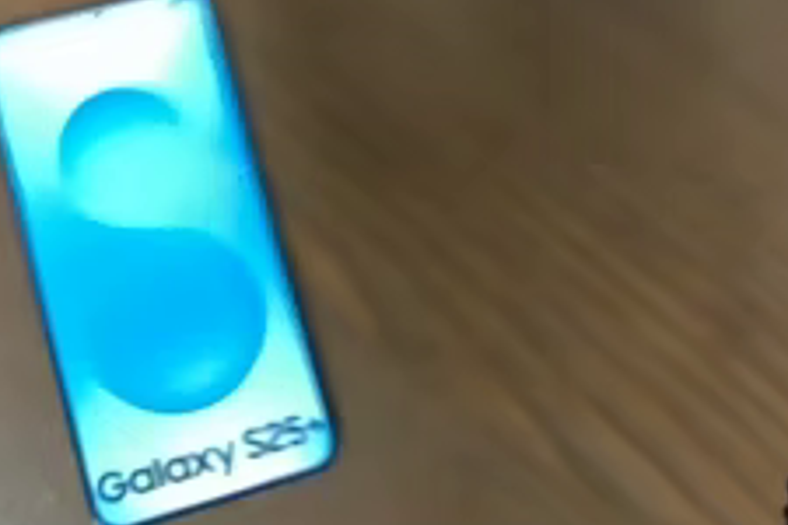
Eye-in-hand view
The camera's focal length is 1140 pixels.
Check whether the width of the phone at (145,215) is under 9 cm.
yes
